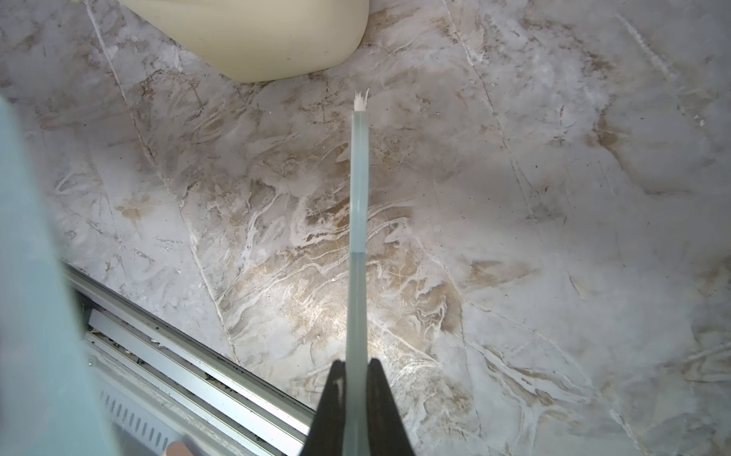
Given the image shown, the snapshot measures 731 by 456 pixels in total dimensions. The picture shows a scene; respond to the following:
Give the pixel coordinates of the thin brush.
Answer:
(358, 234)

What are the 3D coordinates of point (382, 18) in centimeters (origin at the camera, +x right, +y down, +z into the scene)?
(1.7, -20.2, 26.9)

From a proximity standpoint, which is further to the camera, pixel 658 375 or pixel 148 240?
pixel 148 240

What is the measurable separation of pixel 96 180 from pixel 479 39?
19.38 inches

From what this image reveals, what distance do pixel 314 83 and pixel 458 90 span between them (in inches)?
5.92

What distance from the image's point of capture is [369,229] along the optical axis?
27.0 cm

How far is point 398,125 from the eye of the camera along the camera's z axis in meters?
0.265

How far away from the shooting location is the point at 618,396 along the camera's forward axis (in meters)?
0.229

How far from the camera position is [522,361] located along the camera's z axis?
0.795ft

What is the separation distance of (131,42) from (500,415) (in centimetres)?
58.4

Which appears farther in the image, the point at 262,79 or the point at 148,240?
the point at 148,240

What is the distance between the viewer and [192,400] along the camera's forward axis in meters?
0.313

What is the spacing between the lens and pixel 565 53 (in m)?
0.237

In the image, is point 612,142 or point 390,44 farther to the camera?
point 390,44

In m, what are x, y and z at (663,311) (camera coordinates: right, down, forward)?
(0.239, 0.062, 0.223)

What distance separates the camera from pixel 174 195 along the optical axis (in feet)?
1.043

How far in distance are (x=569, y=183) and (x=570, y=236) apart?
1.70 inches

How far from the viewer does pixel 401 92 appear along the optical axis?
0.265 m
